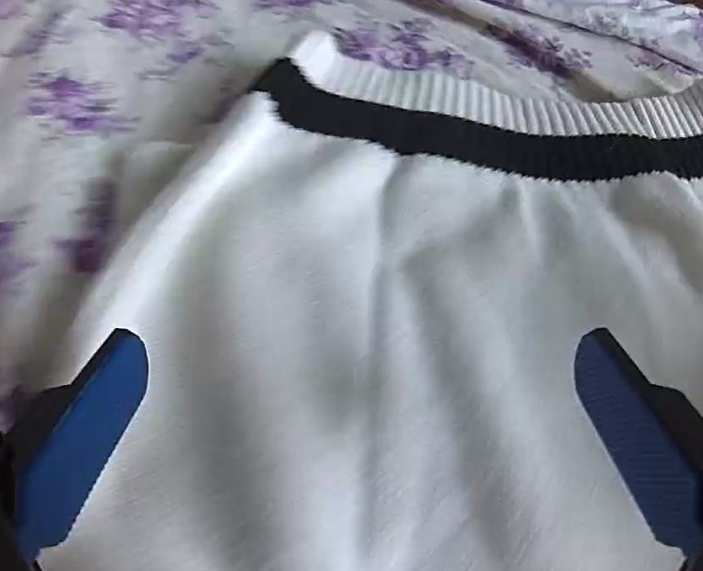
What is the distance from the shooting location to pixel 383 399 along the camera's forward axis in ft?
0.512

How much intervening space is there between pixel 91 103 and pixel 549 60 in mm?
260

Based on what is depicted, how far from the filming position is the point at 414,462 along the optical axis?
0.479ft

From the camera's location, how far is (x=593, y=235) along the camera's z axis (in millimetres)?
193

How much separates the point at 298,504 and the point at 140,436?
0.171 ft

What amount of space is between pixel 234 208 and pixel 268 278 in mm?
35

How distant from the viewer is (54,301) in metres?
0.178

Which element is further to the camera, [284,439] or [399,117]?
[399,117]

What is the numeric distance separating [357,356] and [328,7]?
0.750 ft

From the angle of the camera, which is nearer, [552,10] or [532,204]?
[532,204]

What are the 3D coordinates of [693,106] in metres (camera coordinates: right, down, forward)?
(0.190, -0.090, 0.226)

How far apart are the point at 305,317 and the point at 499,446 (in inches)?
2.96

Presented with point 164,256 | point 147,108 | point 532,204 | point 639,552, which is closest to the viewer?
point 639,552

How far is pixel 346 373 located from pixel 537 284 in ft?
0.255

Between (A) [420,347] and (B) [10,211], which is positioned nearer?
(A) [420,347]

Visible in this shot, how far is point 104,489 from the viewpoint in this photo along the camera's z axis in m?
0.139

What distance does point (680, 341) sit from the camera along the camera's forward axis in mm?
163

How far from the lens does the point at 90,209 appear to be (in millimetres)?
207

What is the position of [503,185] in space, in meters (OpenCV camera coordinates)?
(0.065, -0.041, 0.210)

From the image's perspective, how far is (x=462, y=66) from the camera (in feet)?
0.851

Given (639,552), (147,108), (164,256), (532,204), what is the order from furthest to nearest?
1. (147,108)
2. (532,204)
3. (164,256)
4. (639,552)

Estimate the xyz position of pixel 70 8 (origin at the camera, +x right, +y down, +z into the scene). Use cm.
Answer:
(-19.4, -17.7, 27.2)

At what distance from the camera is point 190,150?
213 mm
